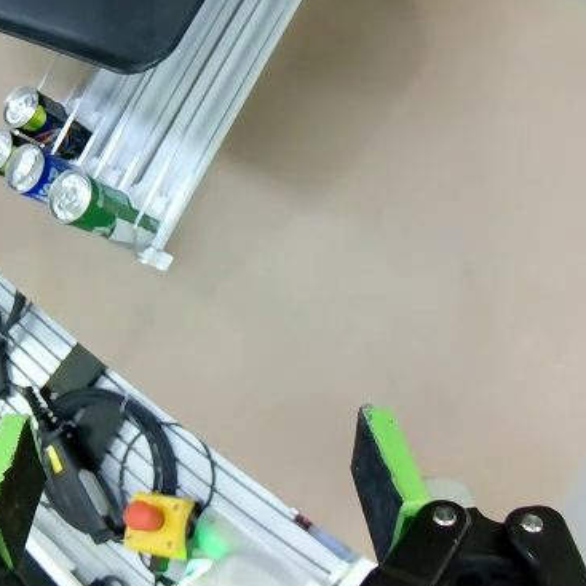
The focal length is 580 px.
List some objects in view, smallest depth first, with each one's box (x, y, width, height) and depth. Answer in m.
1. green soda can: [48, 169, 112, 74], 0.527 m
2. blue soda can: [5, 144, 67, 59], 0.560 m
3. black soda can: [3, 86, 88, 74], 0.605 m

